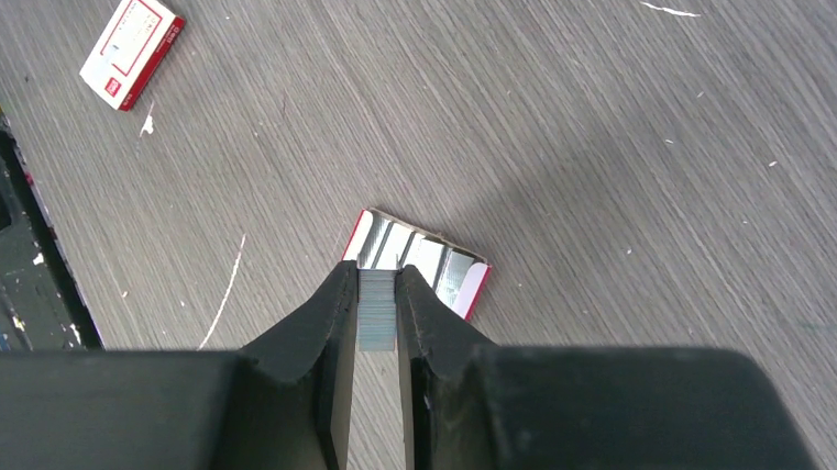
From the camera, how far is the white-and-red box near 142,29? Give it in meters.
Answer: around 0.281 meters
